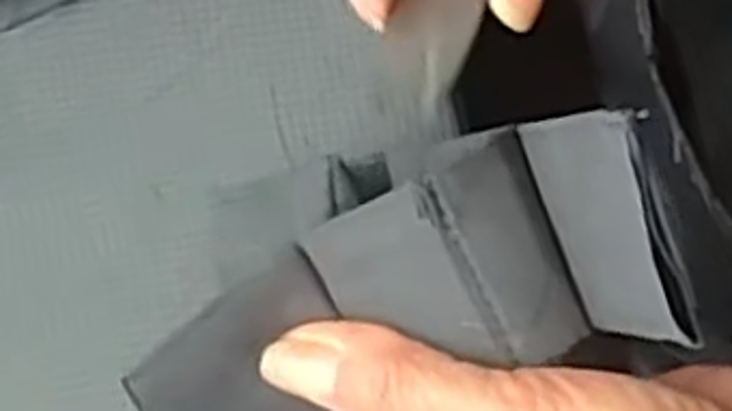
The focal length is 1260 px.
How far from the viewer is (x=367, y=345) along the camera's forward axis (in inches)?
10.29

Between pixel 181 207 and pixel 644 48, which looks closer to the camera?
pixel 181 207

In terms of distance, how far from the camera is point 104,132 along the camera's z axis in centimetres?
37.9

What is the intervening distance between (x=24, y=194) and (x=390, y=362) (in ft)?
0.537

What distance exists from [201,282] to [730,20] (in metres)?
0.194

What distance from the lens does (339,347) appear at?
263 mm

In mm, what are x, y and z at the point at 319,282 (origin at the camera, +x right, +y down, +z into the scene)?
(-10, 16, 267)

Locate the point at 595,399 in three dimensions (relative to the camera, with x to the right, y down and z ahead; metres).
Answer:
(0.044, 0.037, 0.245)

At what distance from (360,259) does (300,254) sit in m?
0.013

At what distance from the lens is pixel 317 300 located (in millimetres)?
267

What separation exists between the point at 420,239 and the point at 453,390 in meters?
0.031

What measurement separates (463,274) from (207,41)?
0.154 m

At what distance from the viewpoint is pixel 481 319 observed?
0.259 meters

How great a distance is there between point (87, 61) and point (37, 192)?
1.67 inches

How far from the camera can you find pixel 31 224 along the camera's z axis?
377 millimetres

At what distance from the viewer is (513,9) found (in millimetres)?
247

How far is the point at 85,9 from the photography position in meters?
0.382

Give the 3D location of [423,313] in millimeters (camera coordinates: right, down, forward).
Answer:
(12, 22, 264)

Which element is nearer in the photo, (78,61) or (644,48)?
(78,61)

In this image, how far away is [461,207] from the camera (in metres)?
0.257

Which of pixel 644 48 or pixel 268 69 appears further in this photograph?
pixel 644 48
